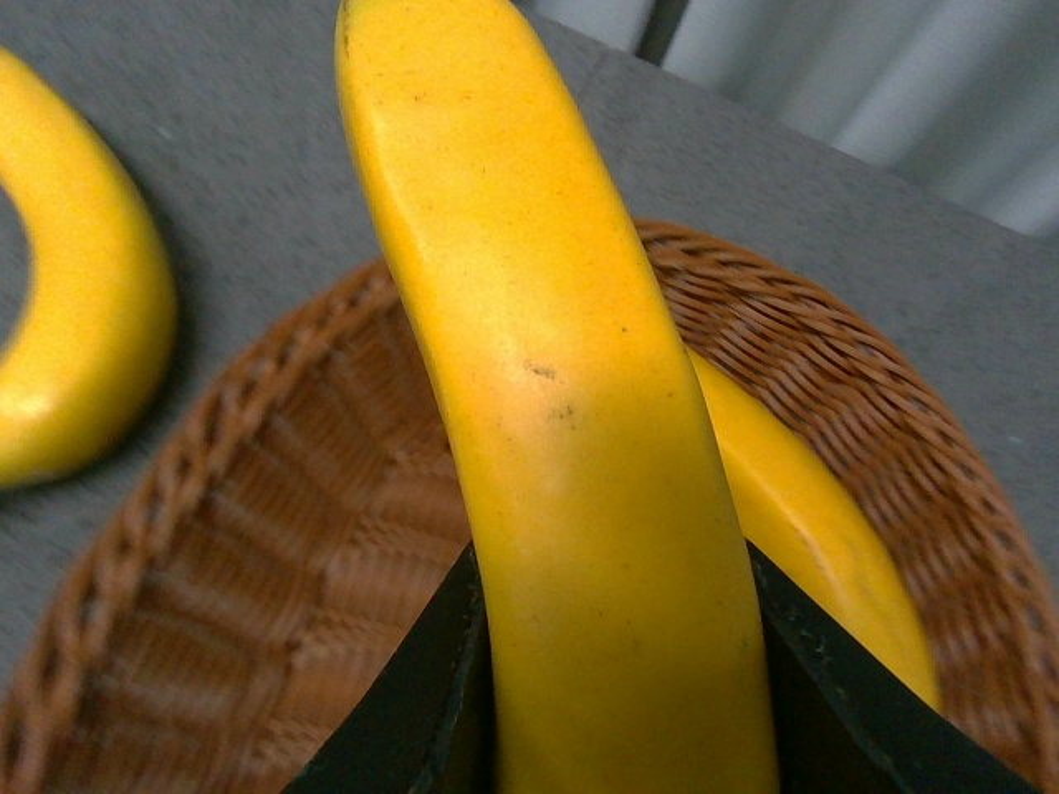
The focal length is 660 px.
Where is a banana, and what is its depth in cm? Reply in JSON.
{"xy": [563, 430], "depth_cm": 7.3}
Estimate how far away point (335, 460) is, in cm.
20.9
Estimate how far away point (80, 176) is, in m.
0.23
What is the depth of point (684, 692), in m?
0.07
